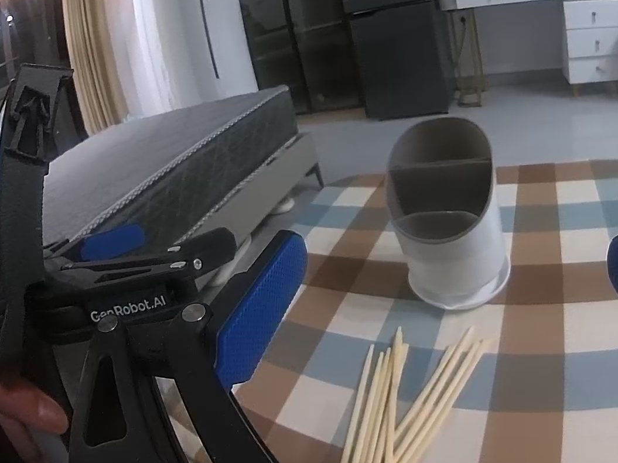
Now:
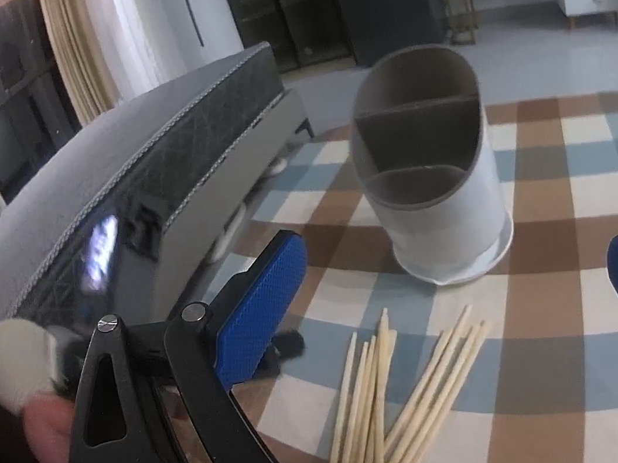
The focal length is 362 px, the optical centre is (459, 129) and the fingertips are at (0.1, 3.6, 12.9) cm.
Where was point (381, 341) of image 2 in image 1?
[395, 352]
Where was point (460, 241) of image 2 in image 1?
[468, 273]
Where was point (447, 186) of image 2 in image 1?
[462, 227]
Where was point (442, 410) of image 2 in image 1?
[445, 407]
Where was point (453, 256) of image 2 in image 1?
[461, 286]
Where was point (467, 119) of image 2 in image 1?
[481, 177]
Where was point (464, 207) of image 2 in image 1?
[474, 245]
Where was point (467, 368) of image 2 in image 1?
[467, 375]
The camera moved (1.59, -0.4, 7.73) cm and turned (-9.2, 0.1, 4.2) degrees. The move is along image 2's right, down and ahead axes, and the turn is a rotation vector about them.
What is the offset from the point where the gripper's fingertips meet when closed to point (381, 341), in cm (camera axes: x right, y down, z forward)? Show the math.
Same point in image 1: (395, 352)
Lens distortion: too large to triangulate
Estimated depth ~ 25.4 cm
Right of the camera ~ -6.4 cm
Down from the camera ~ 17.3 cm
From the fingertips = (right, down, depth) - fingertips = (-6.4, 17.3, 25.4) - (0.1, 3.6, 12.9) = (-6.5, 13.7, 12.5) cm
Between the fingers? no
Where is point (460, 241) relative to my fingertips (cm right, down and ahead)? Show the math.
Same point in image 1: (468, 273)
Lens distortion: too large to triangulate
Estimated depth ~ 27.0 cm
Right of the camera ~ 0.0 cm
Down from the camera ~ 8.6 cm
From the fingertips = (right, down, depth) - fingertips = (0.0, 8.6, 27.0) - (0.1, 3.6, 12.9) = (-0.1, 5.0, 14.1) cm
Between the fingers? no
